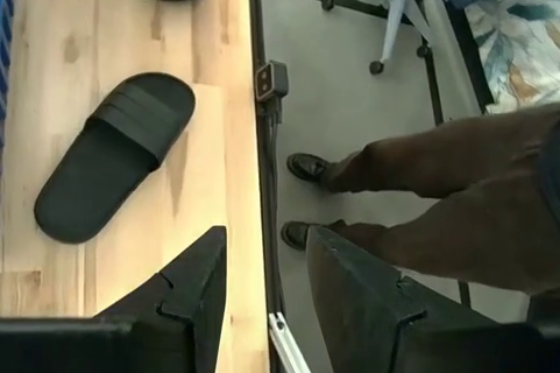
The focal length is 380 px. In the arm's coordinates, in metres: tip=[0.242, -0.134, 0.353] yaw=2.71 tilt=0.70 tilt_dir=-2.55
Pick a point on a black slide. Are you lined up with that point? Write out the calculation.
Black slide: at (135, 125)
Going straight down, the gripper lands at: (122, 266)
Error right in the picture: about -0.003 m
Error up in the picture: about 0.150 m
Picture right, in the arm's axes = (cos(yaw), sin(yaw)) = (cos(2.71), sin(2.71)) = (-0.908, 0.418)
Picture up, in the arm's axes = (-sin(yaw), cos(yaw)) = (-0.418, -0.908)
Move = error right * picture right + error up * picture up = -0.003 * (-0.908, 0.418) + 0.150 * (-0.418, -0.908) = (-0.060, -0.137) m
Goal = tip + move = (0.242, -0.134) + (-0.060, -0.137) = (0.182, -0.271) m
Length of the move = sqrt((-0.060)^2 + (-0.137)^2) = 0.150 m
Lined up (within 0.02 m)? 0.150 >= 0.02, so no
